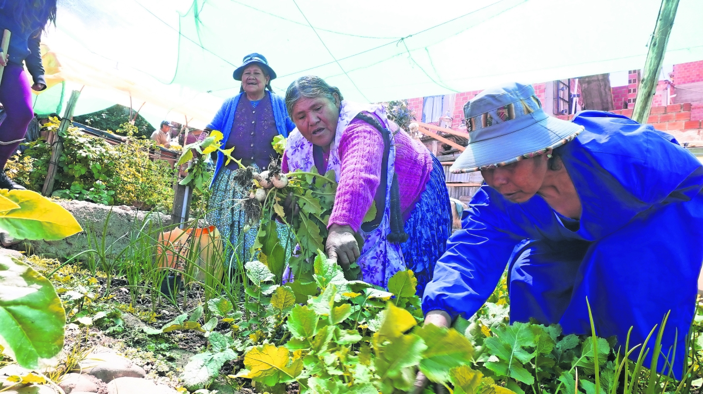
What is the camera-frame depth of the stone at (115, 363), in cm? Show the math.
Edge pixels: (88, 355), (144, 377)
Real size parallel to the image plane ≈ 13.6 cm
Size in pixels = sqrt((144 - 88)^2 + (377 - 355)^2) = 60 px
Focal length ≈ 420 px
Distance = focal length * real size / size in pixels = 420 * 13.6 / 60 = 95.2 cm
